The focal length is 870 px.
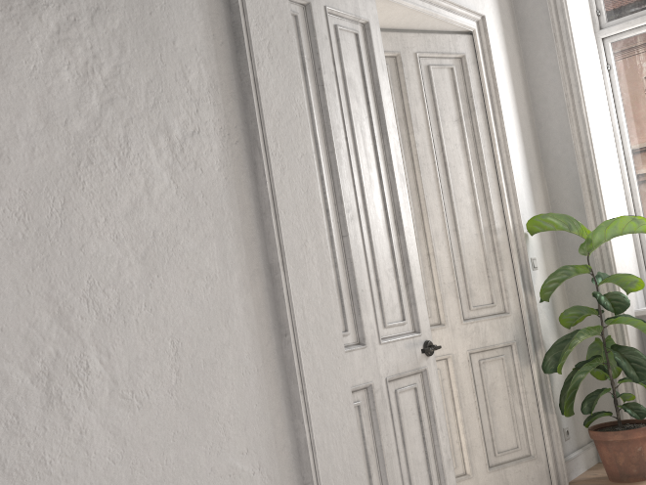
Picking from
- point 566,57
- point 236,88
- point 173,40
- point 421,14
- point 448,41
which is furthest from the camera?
point 566,57

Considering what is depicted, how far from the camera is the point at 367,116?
4302 mm

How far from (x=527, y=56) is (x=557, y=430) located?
2508mm

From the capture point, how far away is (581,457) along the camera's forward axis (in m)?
5.46

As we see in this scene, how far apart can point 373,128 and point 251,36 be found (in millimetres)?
950

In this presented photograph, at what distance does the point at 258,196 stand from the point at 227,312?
1.72 feet

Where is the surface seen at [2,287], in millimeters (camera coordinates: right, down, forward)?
(-919, 130, 2484)

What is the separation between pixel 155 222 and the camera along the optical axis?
300cm

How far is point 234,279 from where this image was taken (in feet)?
10.7

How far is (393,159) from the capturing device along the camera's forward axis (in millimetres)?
4380

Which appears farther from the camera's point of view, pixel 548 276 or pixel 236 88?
pixel 548 276

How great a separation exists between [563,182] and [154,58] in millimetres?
3468

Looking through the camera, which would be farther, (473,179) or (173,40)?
(473,179)

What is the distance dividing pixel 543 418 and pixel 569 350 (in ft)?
1.45

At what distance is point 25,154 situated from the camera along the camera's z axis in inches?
103

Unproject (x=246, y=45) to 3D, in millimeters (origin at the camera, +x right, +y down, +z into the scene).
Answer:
(-312, -807, 3562)

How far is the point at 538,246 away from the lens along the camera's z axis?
5.59m

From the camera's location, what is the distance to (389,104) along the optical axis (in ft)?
14.6

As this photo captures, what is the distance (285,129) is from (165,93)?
676 mm

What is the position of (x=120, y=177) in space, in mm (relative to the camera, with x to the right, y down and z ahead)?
(-679, -218, 2910)

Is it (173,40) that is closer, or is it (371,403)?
(173,40)

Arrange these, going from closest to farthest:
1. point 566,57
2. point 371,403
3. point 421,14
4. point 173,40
point 173,40, point 371,403, point 421,14, point 566,57

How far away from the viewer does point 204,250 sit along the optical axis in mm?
3164
